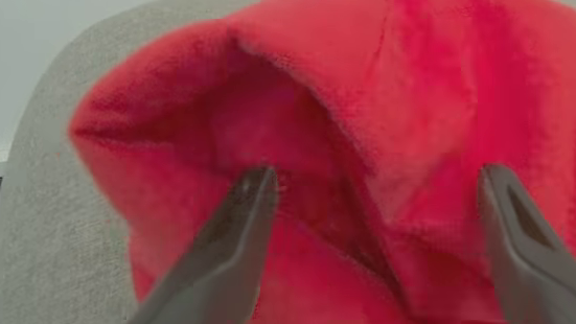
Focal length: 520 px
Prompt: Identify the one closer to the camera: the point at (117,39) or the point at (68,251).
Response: The point at (68,251).

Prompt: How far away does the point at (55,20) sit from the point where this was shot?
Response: 43.8 cm.

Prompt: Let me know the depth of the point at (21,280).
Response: 18.1 cm.

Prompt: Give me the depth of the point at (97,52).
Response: 24.4 cm.

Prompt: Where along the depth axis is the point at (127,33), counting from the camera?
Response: 25.1 cm.

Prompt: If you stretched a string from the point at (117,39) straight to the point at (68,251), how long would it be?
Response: 10.7 cm.

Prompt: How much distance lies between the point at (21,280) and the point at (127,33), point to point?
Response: 12.0 cm.

